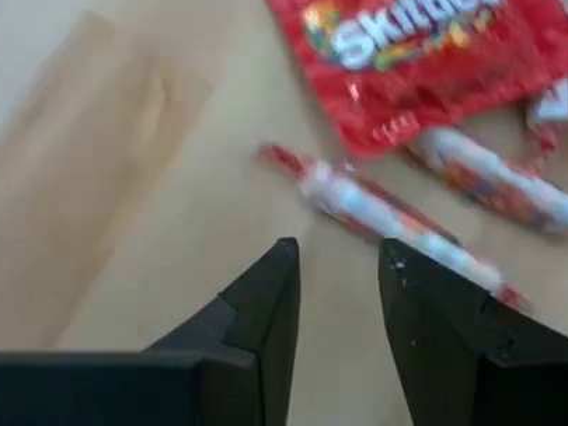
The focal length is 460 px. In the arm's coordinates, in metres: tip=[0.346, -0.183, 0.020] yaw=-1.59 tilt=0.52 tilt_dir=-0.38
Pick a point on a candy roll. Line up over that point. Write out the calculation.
Candy roll: pixel (352, 199)
Going straight down, the gripper lands at: (318, 254)
Offset right in the picture ≈ 0.008 m
Offset up in the picture ≈ 0.015 m
Picture right, in the arm's axes = (cos(yaw), sin(yaw)) = (cos(-1.59), sin(-1.59)) = (-0.019, -1.000)
Picture up, in the arm's axes = (-sin(yaw), cos(yaw)) = (1.000, -0.019)
Move = offset right × picture right + offset up × picture up = 0.008 × (-0.019, -1.000) + 0.015 × (1.000, -0.019) = (0.015, -0.008) m
Goal = tip + move = (0.346, -0.183) + (0.015, -0.008) = (0.361, -0.191) m
Length of the move = √(0.015² + (-0.008)²) = 0.017 m
Lined up to begin with (within 0.02 m)? 0.017 < 0.02, so yes
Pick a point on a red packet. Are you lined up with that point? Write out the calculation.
Red packet: pixel (432, 35)
Going straight down, the gripper lands at: (318, 254)
Offset right in the picture ≈ 0.032 m
Offset up in the picture ≈ 0.064 m
Picture right, in the arm's axes = (cos(yaw), sin(yaw)) = (cos(-1.59), sin(-1.59)) = (-0.019, -1.000)
Picture up, in the arm's axes = (-sin(yaw), cos(yaw)) = (1.000, -0.019)
Move = offset right × picture right + offset up × picture up = 0.032 × (-0.019, -1.000) + 0.064 × (1.000, -0.019) = (0.063, -0.033) m
Goal = tip + move = (0.346, -0.183) + (0.063, -0.033) = (0.409, -0.216) m
Length of the move = √(0.063² + (-0.033)²) = 0.071 m
Lined up (within 0.02 m)? 0.071 ≥ 0.02, so no
